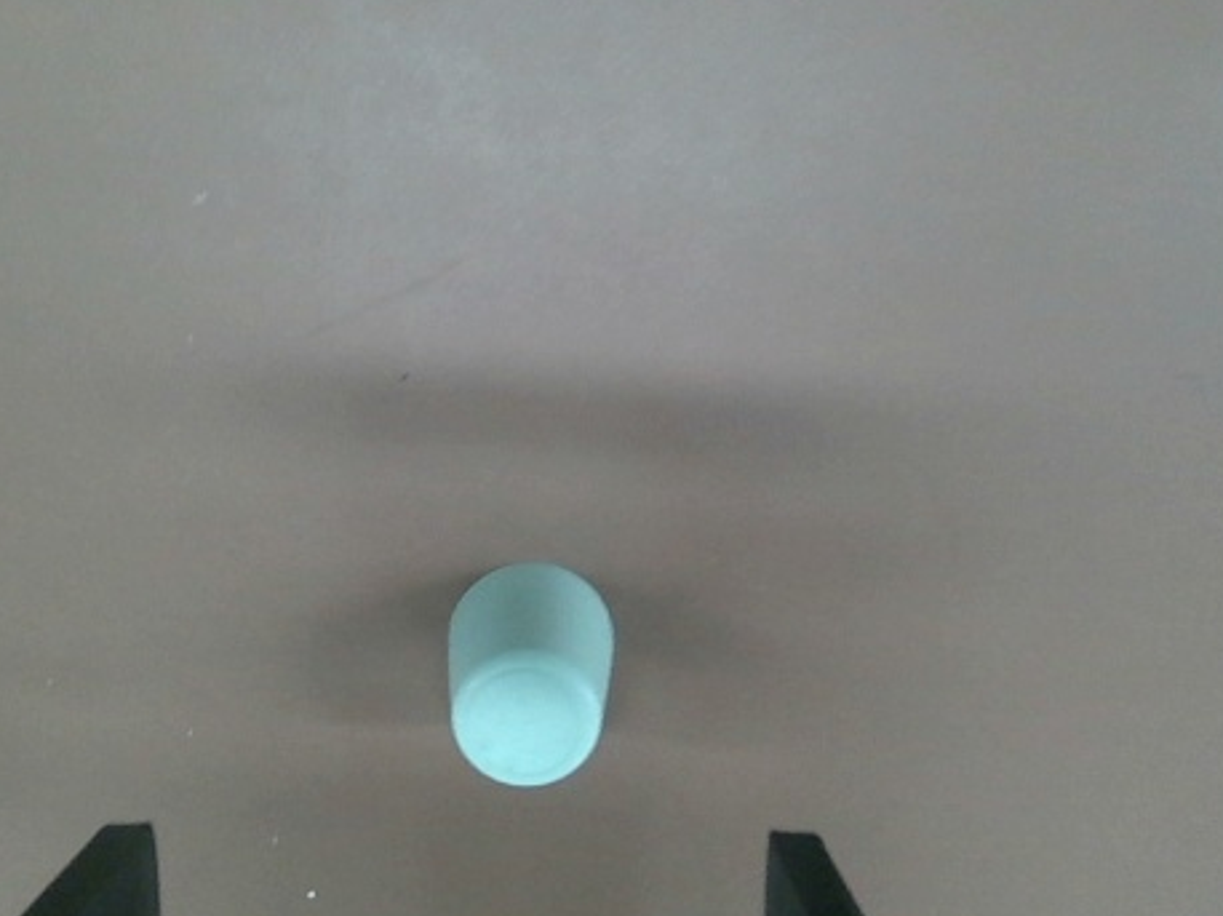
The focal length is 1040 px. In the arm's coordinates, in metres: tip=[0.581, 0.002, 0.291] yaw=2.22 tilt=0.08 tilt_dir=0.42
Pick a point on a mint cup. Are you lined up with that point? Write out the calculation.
Mint cup: at (530, 628)
Going straight down, the gripper lands at: (521, 485)
Error right in the picture ≈ 0.004 m
Error up in the picture ≈ -0.044 m
Picture right, in the arm's axes = (cos(yaw), sin(yaw)) = (cos(2.22), sin(2.22)) = (-0.605, 0.797)
Picture up, in the arm's axes = (-sin(yaw), cos(yaw)) = (-0.797, -0.605)
Move = error right · picture right + error up · picture up = 0.004 · (-0.605, 0.797) + (-0.044) · (-0.797, -0.605) = (0.033, 0.030) m
Goal = tip + move = (0.581, 0.002) + (0.033, 0.030) = (0.614, 0.032) m
Distance to move = √(0.033² + 0.030²) = 0.045 m
Lined up (within 0.02 m)? 0.045 ≥ 0.02, so no
